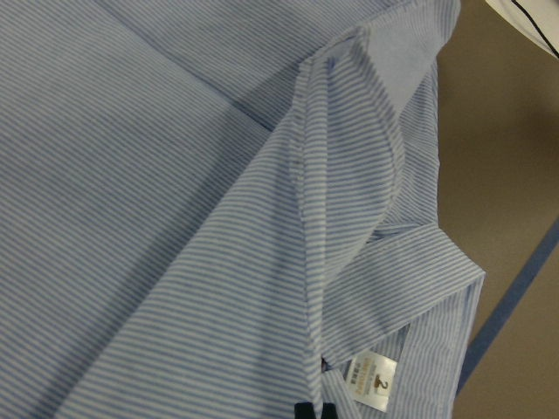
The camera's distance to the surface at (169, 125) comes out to 21.6 cm.
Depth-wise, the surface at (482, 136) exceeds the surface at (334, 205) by 9.7 cm.
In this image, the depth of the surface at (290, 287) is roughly 16.6 cm.
